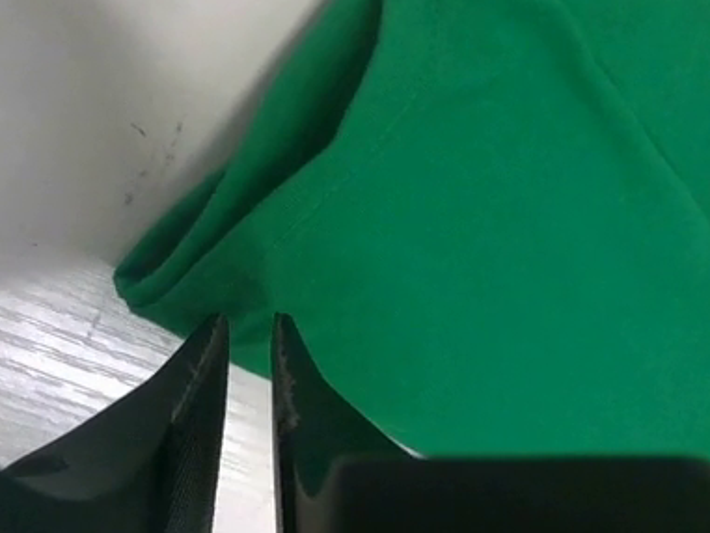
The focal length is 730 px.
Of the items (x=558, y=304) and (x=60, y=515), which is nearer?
(x=60, y=515)

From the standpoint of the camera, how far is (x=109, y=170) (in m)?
0.136

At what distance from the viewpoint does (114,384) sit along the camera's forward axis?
0.160 meters

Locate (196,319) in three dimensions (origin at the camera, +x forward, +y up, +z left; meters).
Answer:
(0.162, -0.012, 0.036)

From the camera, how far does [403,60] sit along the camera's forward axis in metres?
0.157

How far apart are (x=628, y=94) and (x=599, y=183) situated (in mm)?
25

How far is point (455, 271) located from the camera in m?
0.200

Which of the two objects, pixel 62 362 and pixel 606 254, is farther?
pixel 606 254

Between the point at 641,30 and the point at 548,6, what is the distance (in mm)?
38

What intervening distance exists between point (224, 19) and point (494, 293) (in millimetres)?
115

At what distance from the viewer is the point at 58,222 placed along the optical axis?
135 millimetres

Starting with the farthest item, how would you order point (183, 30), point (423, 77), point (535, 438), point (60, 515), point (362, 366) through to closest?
point (535, 438) > point (362, 366) > point (423, 77) > point (183, 30) > point (60, 515)

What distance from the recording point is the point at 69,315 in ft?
0.478

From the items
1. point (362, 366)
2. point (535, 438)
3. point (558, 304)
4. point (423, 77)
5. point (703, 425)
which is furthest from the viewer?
point (703, 425)

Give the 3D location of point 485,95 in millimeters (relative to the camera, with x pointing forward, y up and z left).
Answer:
(176, 40, -30)

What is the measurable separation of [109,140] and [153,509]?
0.287 feet

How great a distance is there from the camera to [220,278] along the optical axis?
0.522ft

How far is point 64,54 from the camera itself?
12.1 centimetres

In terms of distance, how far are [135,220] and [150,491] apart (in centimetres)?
8.7

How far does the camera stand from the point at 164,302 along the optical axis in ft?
0.503

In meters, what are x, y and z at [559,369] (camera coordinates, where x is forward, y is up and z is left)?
(0.250, -0.034, -0.067)

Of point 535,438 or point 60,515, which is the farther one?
point 535,438
